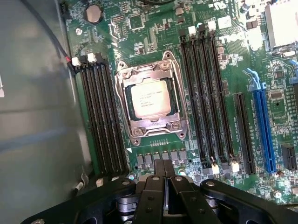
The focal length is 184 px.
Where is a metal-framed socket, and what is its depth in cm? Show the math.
Pixel: (150, 133)
Endpoints: (121, 107), (184, 93)
Size in pixels = sqrt((184 - 121)**2 + (107 - 93)**2) = 65 px
True size ~ 7.6 cm
Distance = focal length * true size / size in pixels = 184 * 7.6 / 65 = 21.5 cm
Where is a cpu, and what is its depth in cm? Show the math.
Pixel: (149, 98)
Endpoints: (133, 104), (169, 97)
Size in pixels = sqrt((169 - 133)**2 + (104 - 97)**2) = 37 px
True size ~ 4.2 cm
Distance = focal length * true size / size in pixels = 184 * 4.2 / 37 = 20.9 cm
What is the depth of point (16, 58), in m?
0.152
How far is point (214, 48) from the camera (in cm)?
19.7
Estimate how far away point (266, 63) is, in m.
0.195
